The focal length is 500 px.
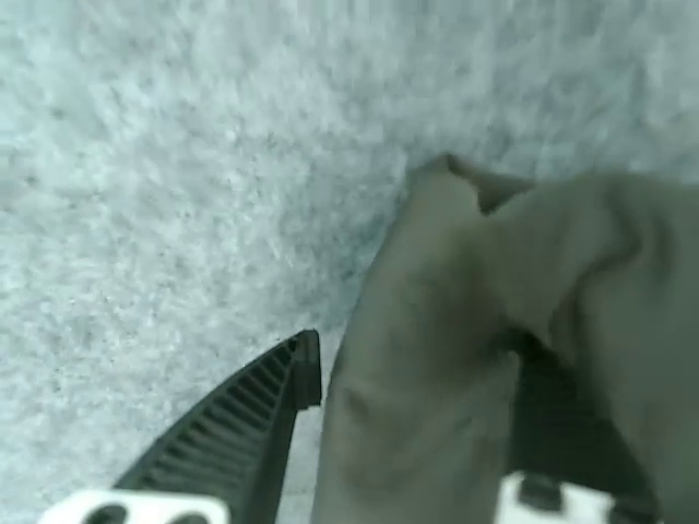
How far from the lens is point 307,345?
124mm

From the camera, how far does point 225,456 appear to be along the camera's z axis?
0.088m

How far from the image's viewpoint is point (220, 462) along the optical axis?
8.6 centimetres

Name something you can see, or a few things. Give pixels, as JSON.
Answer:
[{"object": "olive shirt", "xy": [492, 329]}]
